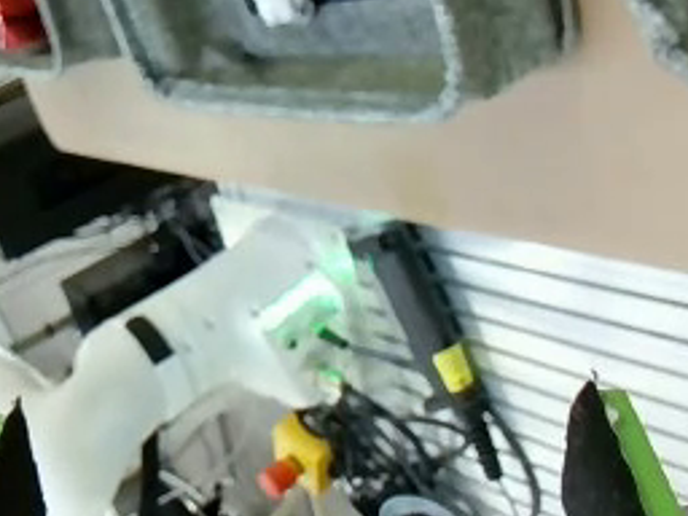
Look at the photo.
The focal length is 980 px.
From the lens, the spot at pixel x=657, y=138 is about 15.6 in away.
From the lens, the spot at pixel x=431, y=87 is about 16.2 in away.
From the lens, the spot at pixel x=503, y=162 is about 18.9 in away.
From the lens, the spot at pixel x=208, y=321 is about 36.2 in away.
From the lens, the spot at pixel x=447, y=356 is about 32.8 in away.
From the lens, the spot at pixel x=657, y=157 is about 15.8 in away.
